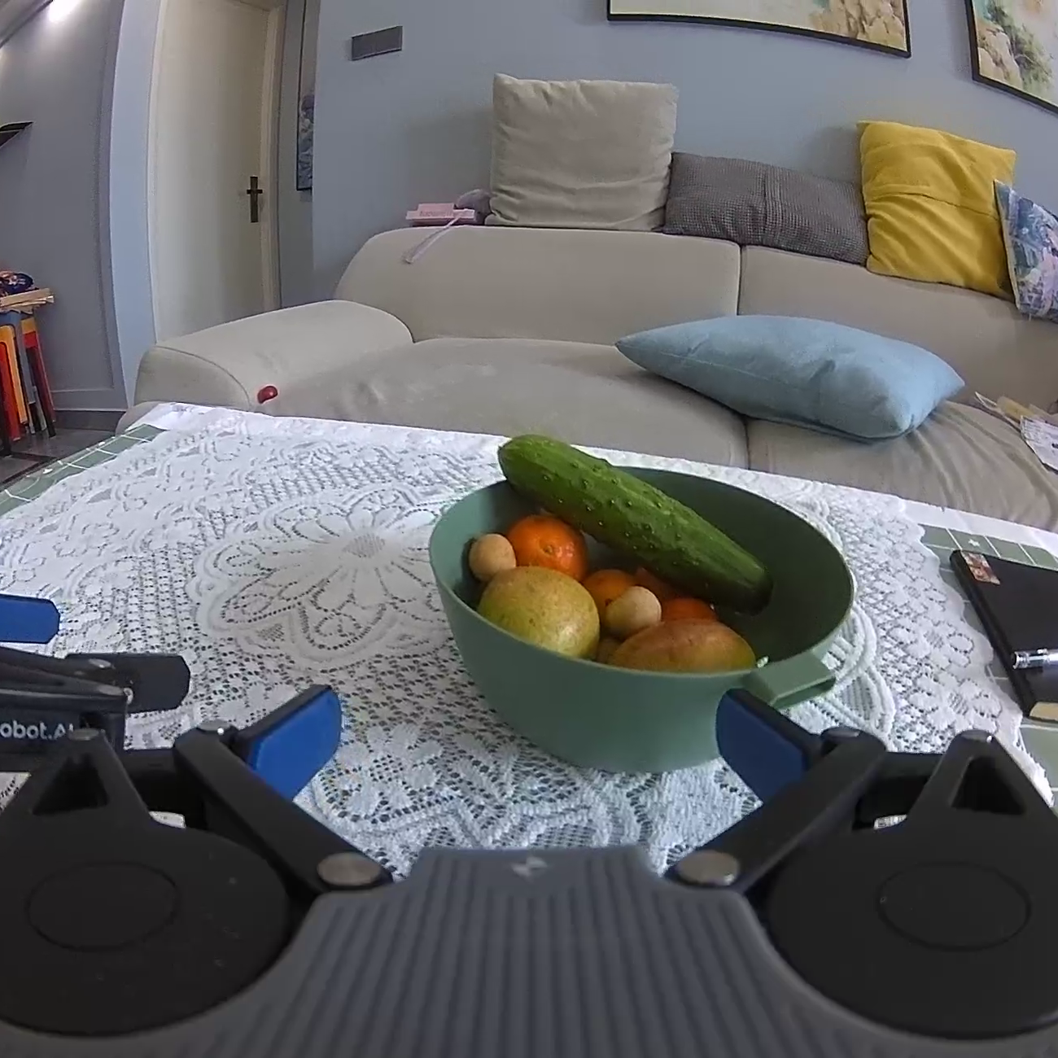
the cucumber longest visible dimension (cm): 15.9
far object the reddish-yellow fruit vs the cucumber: cucumber
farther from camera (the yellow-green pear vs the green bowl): yellow-green pear
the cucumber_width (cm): 3.9
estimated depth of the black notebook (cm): 31.4
